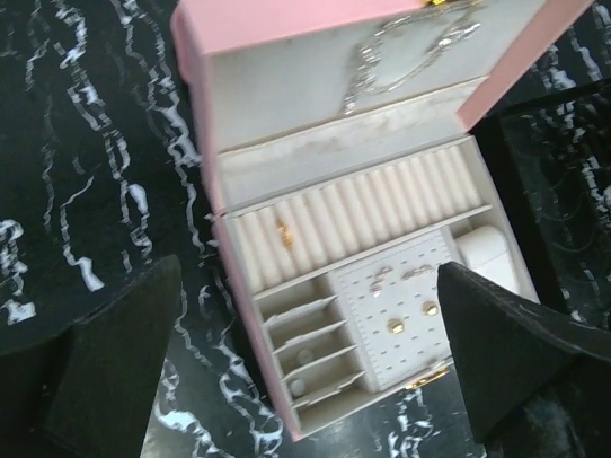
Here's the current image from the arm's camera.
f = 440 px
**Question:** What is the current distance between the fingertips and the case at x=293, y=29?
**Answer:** Distance is 9 centimeters.

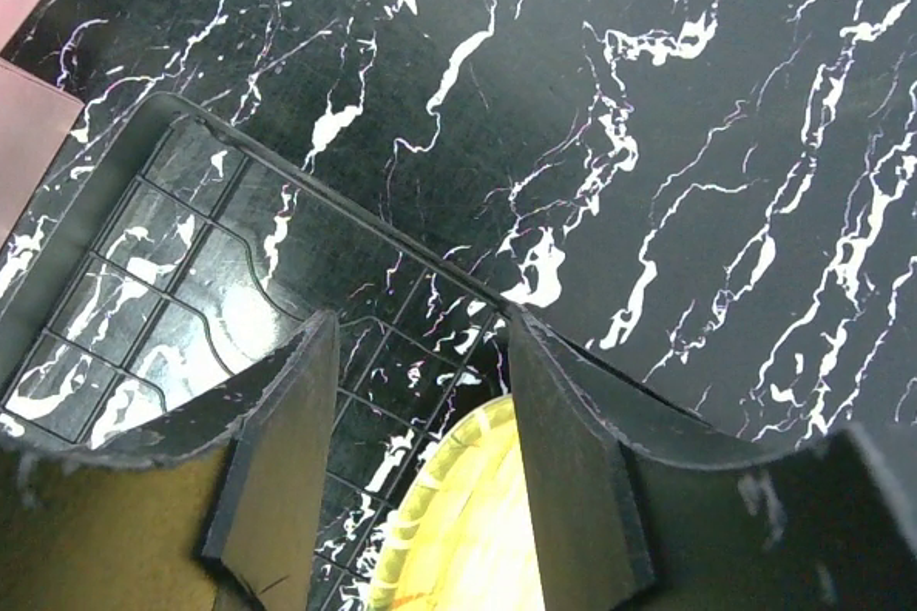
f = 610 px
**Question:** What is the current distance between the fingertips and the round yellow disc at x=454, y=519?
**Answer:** Distance is 15 centimeters.

